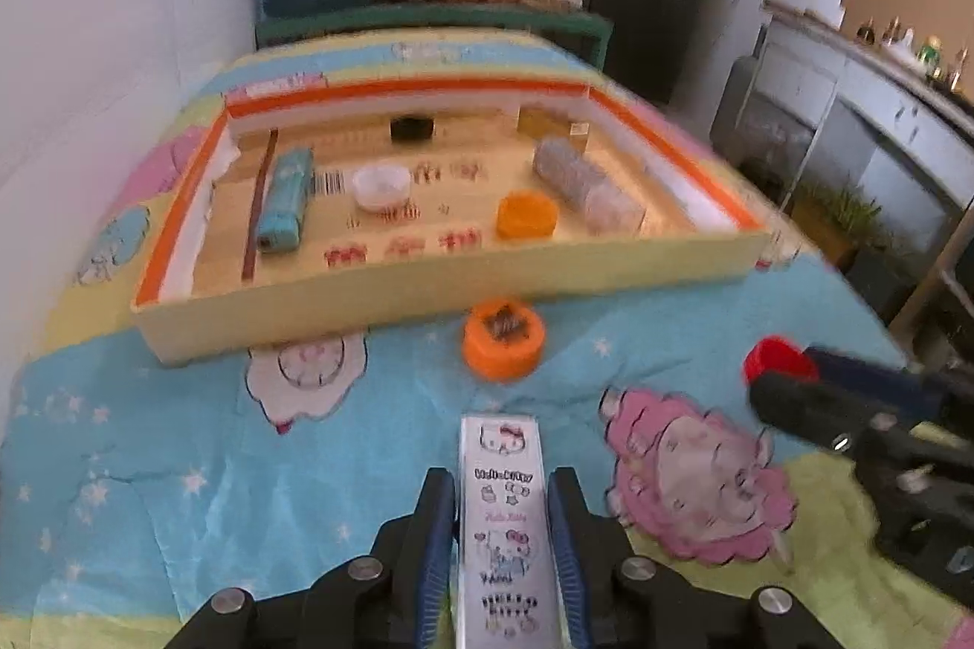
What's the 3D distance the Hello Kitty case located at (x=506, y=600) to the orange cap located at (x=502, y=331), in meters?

0.094 meters

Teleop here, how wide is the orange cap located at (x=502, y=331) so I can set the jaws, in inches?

1.1 inches

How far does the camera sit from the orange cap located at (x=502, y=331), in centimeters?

16.5 centimeters

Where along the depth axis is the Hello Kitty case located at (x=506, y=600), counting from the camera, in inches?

4.0 inches

